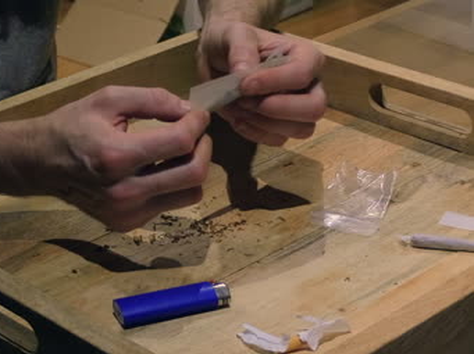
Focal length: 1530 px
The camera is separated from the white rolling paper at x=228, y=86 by 40.9 inches.
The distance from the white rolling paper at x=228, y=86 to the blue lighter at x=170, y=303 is 6.7 inches.
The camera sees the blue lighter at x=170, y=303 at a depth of 37.4 inches.
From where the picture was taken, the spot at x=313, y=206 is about 42.0 inches away.
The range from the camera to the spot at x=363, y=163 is 43.9 inches.
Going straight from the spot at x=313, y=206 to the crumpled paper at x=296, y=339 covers 7.0 inches.
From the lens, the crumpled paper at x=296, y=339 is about 35.7 inches away.
